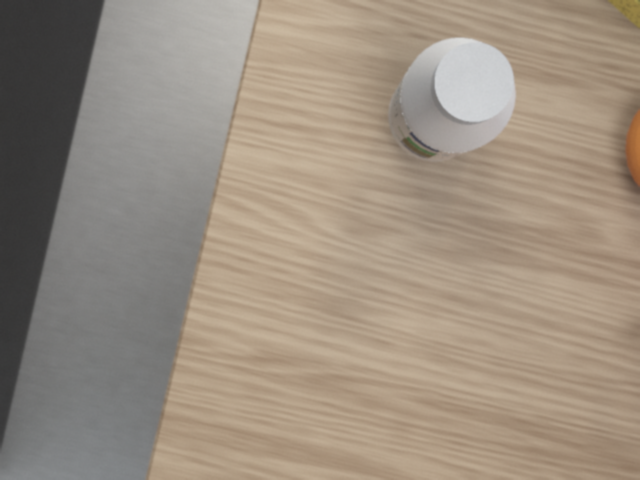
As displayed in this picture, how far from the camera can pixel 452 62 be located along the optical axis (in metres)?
0.339

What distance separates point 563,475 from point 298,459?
13.8 cm

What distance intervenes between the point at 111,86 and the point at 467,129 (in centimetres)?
77.3

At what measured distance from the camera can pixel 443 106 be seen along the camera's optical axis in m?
0.340

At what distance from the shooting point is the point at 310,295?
46.2 centimetres

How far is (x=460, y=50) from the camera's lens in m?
0.339

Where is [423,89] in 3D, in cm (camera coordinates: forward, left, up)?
(36.1, -4.2, 6.1)

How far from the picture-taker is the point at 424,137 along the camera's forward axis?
1.234 ft

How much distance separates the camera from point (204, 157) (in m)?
1.060

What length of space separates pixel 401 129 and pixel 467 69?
78 millimetres

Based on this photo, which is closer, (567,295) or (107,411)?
(567,295)

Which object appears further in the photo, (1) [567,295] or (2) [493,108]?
(1) [567,295]

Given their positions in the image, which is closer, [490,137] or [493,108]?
[493,108]

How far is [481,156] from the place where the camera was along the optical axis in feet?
1.507

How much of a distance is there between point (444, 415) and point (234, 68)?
68.1 centimetres

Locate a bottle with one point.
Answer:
(452,100)

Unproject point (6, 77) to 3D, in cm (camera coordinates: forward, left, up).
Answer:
(81.0, 28.3, 14.7)

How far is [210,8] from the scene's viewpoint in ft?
3.458
